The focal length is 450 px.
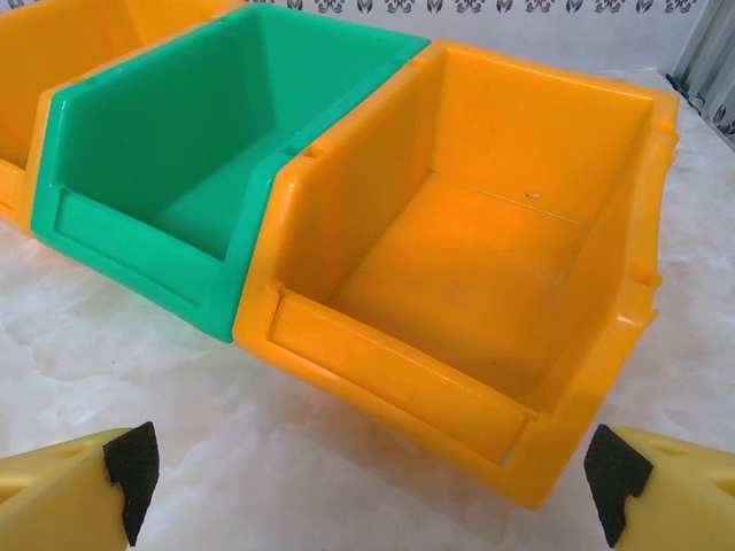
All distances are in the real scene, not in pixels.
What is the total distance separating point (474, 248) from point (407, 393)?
0.404 feet

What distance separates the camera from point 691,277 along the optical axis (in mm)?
234

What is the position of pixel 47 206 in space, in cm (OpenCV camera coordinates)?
(-14.2, -3.3, 19.8)

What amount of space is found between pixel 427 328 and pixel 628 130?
13.7 centimetres

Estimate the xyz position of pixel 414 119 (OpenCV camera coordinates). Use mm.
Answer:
(23, -79, 223)

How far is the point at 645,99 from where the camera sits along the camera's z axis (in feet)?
0.671

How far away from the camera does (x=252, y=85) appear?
0.933 feet

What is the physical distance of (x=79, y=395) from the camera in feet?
0.622

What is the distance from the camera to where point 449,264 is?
23.7 cm

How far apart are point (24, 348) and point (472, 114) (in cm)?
25.2

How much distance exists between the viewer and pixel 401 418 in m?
0.147

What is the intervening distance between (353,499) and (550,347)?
0.351ft

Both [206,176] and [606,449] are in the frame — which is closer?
[606,449]

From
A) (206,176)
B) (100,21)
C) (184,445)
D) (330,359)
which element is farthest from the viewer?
(100,21)

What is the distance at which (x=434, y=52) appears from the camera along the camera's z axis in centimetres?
22.5

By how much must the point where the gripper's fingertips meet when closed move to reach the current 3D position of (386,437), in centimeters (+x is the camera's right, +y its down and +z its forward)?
(0.7, 2.7, 8.5)

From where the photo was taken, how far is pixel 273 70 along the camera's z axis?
28.9 cm

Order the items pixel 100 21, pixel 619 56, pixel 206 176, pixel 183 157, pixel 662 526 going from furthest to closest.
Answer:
pixel 619 56
pixel 100 21
pixel 206 176
pixel 183 157
pixel 662 526

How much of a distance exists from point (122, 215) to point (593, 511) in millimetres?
217

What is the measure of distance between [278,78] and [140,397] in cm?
21.1

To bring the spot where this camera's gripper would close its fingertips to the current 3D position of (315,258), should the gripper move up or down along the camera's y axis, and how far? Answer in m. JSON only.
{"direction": "up", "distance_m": 0.044}

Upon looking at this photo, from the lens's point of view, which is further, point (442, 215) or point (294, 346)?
point (442, 215)

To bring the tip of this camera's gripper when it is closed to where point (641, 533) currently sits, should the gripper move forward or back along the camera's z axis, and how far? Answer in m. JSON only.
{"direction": "back", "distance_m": 0.017}

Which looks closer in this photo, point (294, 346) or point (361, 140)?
point (294, 346)

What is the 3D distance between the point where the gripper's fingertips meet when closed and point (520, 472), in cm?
6.6

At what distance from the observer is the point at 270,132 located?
313 mm

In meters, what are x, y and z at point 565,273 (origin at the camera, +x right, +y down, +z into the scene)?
(0.103, -0.003, 0.234)
